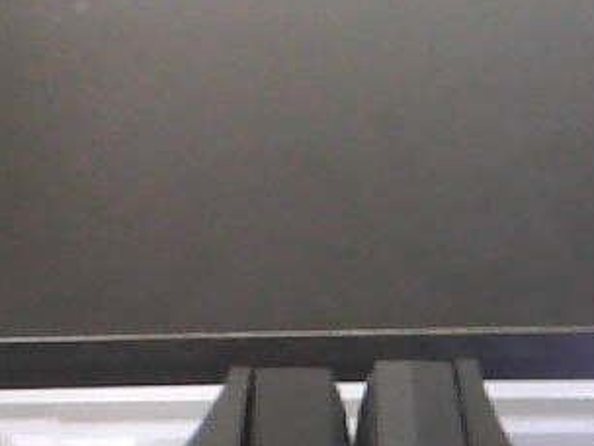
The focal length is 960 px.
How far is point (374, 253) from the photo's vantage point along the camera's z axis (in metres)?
0.34

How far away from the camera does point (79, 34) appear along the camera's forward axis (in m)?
0.50

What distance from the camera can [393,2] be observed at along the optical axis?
0.50 metres

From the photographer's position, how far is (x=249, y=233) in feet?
1.17

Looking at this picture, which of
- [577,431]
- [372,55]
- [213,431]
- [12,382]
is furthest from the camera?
[372,55]

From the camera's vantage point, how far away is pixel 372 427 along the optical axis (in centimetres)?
10.4

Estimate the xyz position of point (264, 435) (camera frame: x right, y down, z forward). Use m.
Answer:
(-0.003, 0.023, 0.106)

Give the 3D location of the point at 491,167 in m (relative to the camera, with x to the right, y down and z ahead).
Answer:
(0.077, -0.022, 0.377)

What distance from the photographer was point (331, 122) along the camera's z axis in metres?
0.41

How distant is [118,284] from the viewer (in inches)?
13.45

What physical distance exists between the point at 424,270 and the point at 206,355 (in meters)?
0.08

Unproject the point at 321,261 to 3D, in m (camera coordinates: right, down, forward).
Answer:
(0.009, 0.014, 0.342)

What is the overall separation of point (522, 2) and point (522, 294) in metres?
0.22

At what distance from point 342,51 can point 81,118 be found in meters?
0.13

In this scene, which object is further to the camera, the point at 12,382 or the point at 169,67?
the point at 169,67

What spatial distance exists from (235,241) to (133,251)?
0.04 m

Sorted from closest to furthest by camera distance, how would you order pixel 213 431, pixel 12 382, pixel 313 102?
pixel 213 431 < pixel 12 382 < pixel 313 102

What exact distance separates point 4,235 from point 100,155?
5.7 centimetres

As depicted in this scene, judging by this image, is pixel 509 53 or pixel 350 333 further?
pixel 509 53

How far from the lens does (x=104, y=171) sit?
0.40 metres

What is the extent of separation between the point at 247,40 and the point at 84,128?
0.325 ft

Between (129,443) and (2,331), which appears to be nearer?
(2,331)

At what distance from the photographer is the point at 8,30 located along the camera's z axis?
1.662 ft
